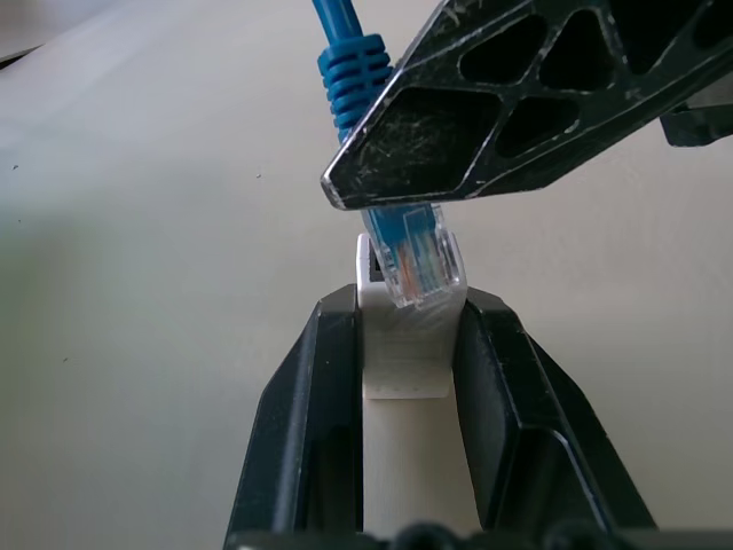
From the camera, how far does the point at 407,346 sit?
0.287 ft

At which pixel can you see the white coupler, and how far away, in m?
(404,344), 0.087 m

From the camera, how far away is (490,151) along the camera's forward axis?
0.200 feet

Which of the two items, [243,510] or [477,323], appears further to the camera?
[477,323]

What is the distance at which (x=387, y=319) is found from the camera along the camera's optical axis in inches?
3.24

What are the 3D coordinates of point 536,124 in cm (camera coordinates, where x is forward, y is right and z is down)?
(5.9, 2.2, -2.0)

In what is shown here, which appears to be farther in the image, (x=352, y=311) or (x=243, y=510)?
(x=352, y=311)

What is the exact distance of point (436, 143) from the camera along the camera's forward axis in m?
0.061

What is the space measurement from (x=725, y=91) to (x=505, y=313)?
0.050 meters

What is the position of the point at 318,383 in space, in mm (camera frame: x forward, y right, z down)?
(65, -7, 15)

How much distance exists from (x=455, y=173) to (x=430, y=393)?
5.4cm

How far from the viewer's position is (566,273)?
0.402 feet

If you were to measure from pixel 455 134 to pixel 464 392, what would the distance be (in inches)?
1.79

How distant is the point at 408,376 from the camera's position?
0.309 feet

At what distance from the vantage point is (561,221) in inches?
5.31

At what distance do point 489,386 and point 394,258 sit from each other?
25 mm

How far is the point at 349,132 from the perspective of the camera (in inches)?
2.66
